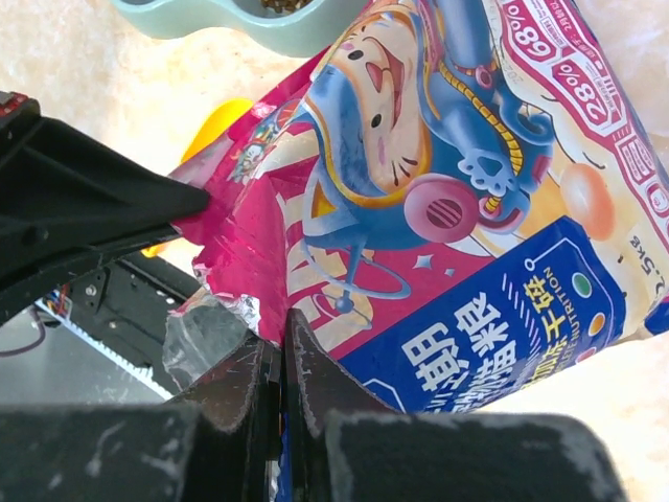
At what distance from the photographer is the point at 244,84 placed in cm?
46.6

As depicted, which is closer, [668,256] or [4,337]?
[668,256]

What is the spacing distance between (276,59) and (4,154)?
13.18 inches

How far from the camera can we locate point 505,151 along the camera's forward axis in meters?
0.213

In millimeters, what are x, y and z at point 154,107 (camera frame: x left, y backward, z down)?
(209, -506, -166)

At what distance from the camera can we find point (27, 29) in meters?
0.553

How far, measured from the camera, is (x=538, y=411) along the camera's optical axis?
0.419 m

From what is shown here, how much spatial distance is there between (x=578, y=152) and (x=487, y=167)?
0.061 m

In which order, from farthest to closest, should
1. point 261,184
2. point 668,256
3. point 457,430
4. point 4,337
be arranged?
point 4,337 > point 668,256 > point 261,184 > point 457,430

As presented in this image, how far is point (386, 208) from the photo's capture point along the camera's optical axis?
18.2 centimetres

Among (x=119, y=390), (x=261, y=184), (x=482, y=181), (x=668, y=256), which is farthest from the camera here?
(x=119, y=390)

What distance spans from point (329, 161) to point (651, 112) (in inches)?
12.49

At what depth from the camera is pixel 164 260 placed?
535mm

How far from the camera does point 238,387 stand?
8.0 cm

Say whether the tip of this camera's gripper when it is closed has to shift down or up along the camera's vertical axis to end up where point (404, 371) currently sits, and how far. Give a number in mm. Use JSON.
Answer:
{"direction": "down", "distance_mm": 23}

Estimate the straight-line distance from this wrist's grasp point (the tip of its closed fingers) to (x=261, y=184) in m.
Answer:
0.045

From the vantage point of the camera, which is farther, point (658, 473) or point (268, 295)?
point (658, 473)

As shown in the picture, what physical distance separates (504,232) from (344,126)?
8.4 centimetres

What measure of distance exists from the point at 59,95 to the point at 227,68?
25.5 centimetres

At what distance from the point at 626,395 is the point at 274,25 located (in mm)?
435

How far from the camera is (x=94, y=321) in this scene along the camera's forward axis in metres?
0.579

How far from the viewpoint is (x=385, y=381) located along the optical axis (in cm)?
16.6

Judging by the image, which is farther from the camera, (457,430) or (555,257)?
(555,257)

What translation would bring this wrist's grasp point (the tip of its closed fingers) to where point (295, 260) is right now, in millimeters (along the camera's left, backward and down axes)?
(-3, -11, -18)

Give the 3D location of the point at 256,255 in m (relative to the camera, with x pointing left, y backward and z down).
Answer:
(0.024, -0.137, 0.001)

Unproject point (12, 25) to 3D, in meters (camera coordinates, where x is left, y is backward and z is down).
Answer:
(0.429, -0.561, -0.301)

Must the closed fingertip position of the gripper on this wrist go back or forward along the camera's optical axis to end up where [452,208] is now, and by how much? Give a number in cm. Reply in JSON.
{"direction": "forward", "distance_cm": 4.6}
